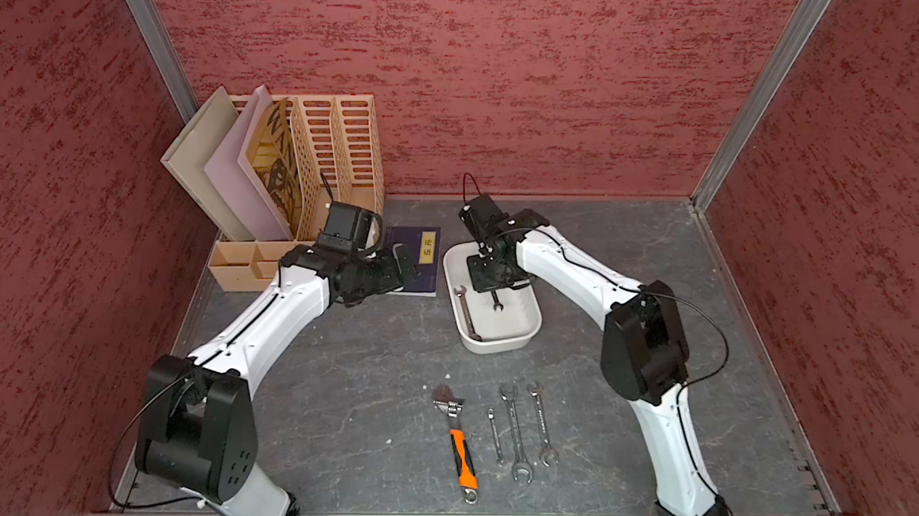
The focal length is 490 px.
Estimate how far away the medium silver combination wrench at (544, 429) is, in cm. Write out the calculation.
True size ≈ 13.4 cm
Opposite edges: (538, 390), (551, 468)
Size in pixels = √((551 - 538)² + (468 - 390)²) = 79 px
Distance = focal length · true size / size in pixels = 490 · 13.4 / 79 = 83.1 cm
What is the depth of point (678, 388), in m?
0.609
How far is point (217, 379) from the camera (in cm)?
45.2
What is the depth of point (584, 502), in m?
0.803
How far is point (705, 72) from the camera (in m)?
1.005
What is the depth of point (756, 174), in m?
1.067
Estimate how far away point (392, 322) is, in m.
1.008
